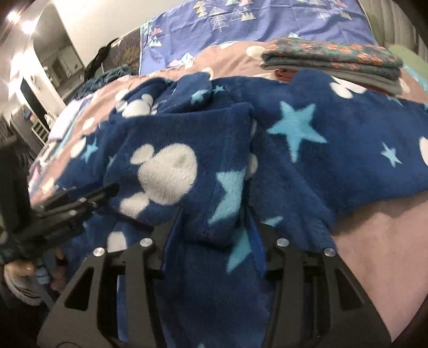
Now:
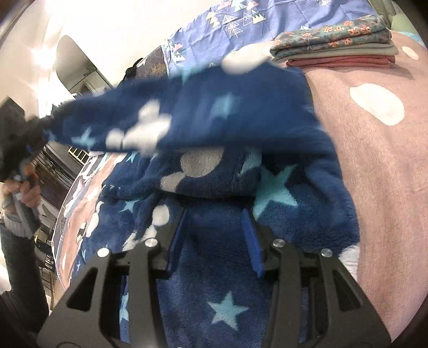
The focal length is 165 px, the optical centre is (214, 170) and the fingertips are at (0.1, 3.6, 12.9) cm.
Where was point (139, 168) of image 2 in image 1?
[95, 173]
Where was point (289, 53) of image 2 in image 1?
[283, 62]
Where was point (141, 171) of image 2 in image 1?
[99, 177]
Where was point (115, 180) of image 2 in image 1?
[68, 183]
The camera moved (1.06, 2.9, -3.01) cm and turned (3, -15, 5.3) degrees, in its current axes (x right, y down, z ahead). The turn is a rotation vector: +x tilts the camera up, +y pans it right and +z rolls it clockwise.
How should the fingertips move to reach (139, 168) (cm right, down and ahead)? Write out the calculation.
In image 1: (95, 173)
Lens distortion: large, but it has little effect on this depth
Corrected for the turn = (95, 173) rotated by (-3, 15, -5.3) degrees = (152, 188)
Parallax in y = 188 - 168 = 20 px
Pixels from centre = 188 - 170 = 18 px
Depth = (focal length * move down - pixels from centre * move ahead) / parallax = (165 * 2.9 - 18 * (-3.01)) / 20 = (478.5 - (-54.18)) / 20 = 532.68 / 20 = 26.6 cm
Right of the camera ~ -13.0 cm
Down from the camera ~ -0.3 cm
Offset = (right, down, depth) - fingertips = (-13.0, -0.3, 26.6) - (0.1, 3.6, 12.9) = (-13.1, -3.9, 13.7) cm
Between the fingers? no
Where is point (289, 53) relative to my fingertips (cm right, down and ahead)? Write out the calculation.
In image 1: (283, 62)
Lens distortion: too large to triangulate
Depth by eye ~ 18.8 cm
Right of the camera ~ 11.7 cm
Down from the camera ~ -18.2 cm
Offset = (right, down, depth) - fingertips = (11.7, -18.2, 18.8) - (0.1, 3.6, 12.9) = (11.6, -21.8, 5.9) cm
Between the fingers? no
